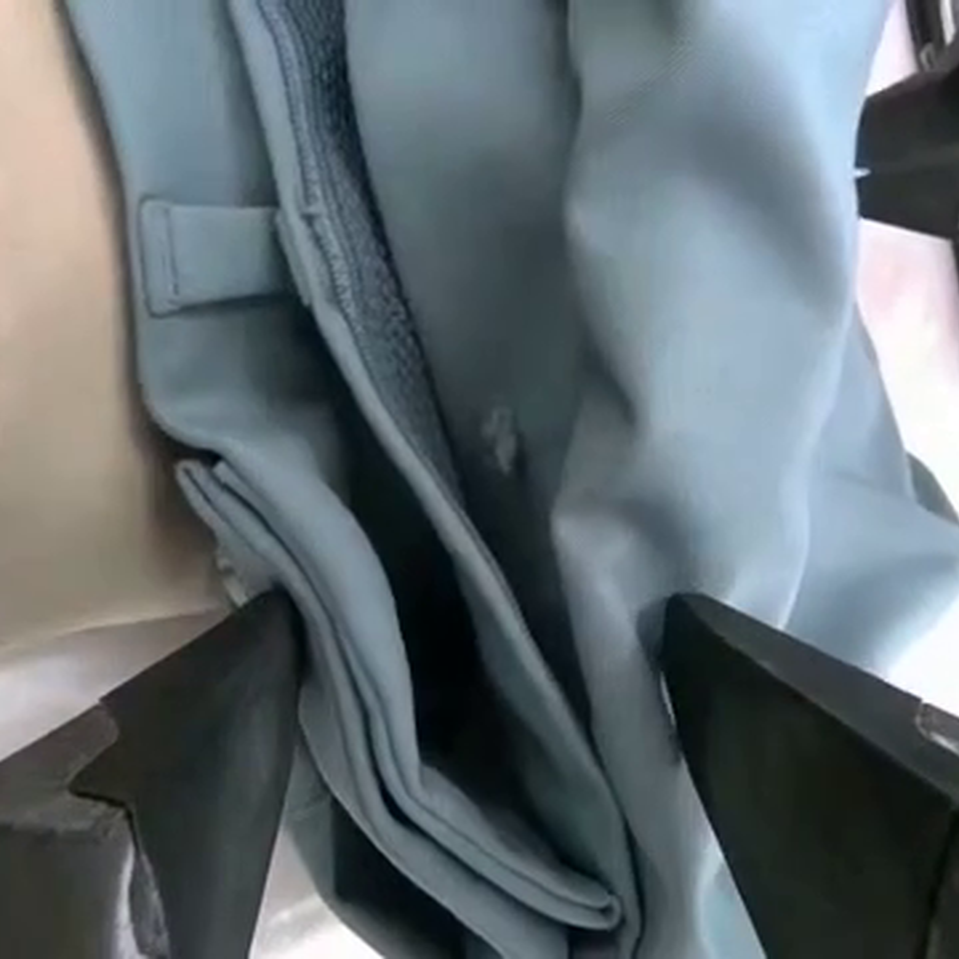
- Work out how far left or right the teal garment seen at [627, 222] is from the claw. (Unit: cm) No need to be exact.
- 2 centimetres right.
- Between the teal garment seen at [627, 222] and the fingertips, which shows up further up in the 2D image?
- The teal garment seen at [627, 222].
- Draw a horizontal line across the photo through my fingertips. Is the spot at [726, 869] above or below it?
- Below.
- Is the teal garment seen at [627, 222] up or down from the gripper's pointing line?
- Up.
